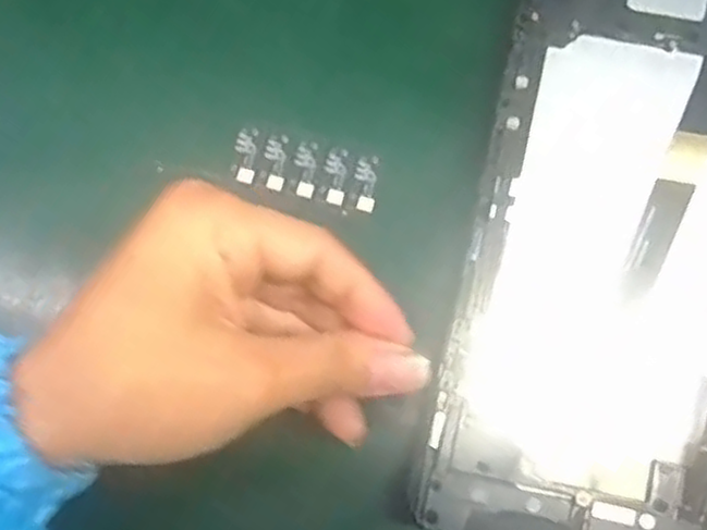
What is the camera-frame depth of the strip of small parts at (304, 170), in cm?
30.7
